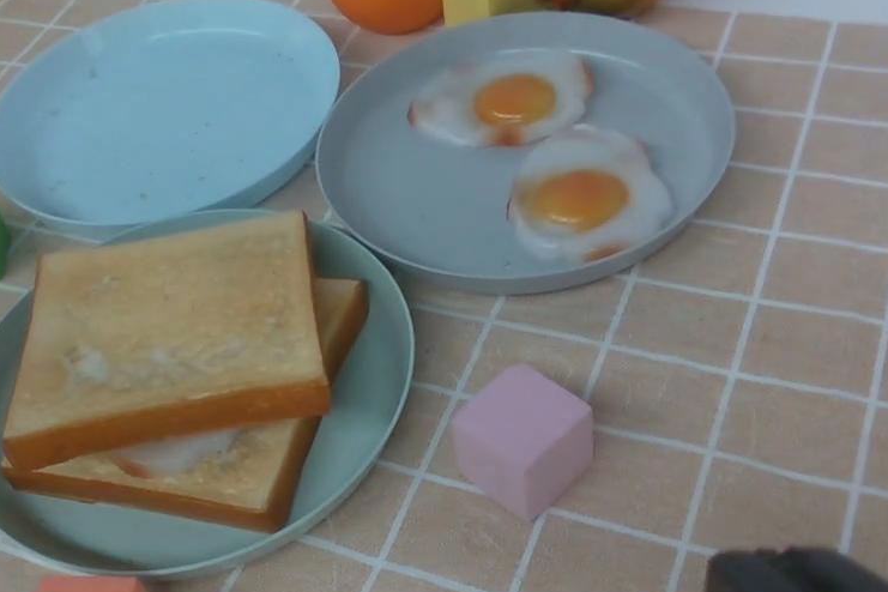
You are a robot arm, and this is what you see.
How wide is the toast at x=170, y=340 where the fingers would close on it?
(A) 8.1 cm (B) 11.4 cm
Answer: B
